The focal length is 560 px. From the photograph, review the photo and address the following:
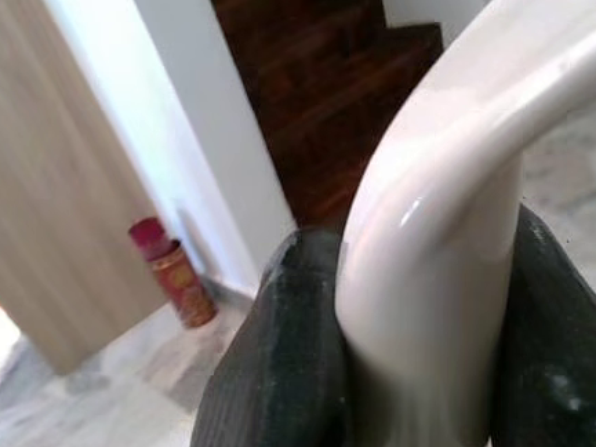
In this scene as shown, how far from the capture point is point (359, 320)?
0.208ft

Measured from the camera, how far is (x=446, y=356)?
2.44 inches

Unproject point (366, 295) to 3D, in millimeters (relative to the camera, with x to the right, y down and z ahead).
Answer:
(8, 8, 61)

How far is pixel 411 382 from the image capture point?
0.06m

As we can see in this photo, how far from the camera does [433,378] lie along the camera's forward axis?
0.209ft

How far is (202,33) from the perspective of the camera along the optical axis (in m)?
1.04

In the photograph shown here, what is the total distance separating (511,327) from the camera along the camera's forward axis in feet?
0.21

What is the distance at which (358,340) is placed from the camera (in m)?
0.07

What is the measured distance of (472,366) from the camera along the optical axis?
6.4 centimetres

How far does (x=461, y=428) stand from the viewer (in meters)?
0.07
